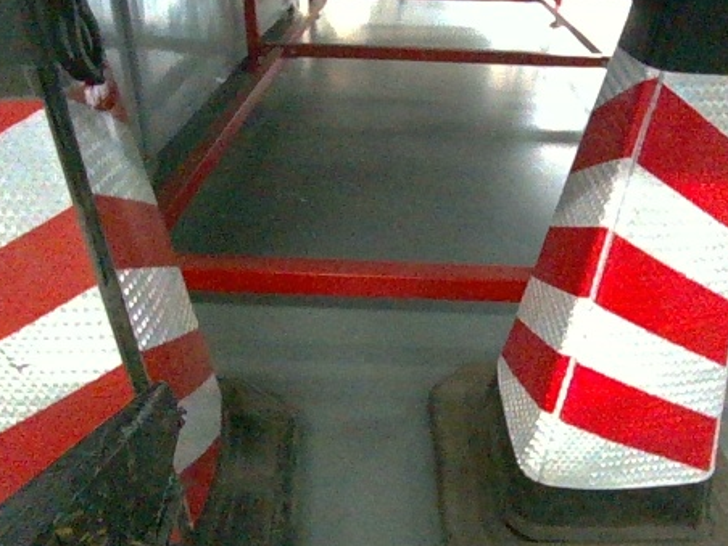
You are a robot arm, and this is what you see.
From where the picture was taken, the point at <47, 293> is about 18.9 inches away.
The point at <694, 337> sits 22.7 inches from the camera.
The camera is separated from the point at <66, 292> by 18.9 inches.
